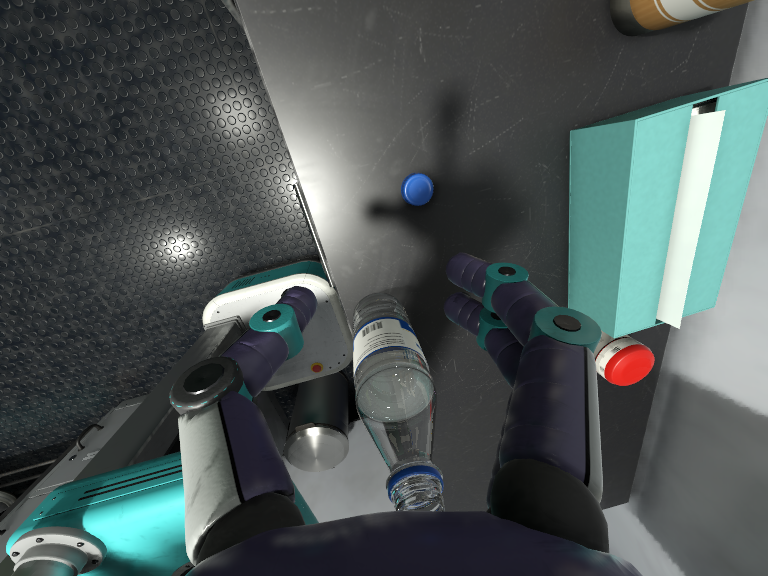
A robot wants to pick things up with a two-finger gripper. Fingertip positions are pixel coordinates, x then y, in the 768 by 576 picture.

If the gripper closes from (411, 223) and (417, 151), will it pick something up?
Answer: Yes

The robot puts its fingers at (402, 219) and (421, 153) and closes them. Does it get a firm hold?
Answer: Yes

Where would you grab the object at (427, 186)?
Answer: [[408, 214], [423, 162]]

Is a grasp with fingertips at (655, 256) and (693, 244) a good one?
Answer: Yes

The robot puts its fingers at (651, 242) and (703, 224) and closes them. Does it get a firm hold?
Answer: Yes

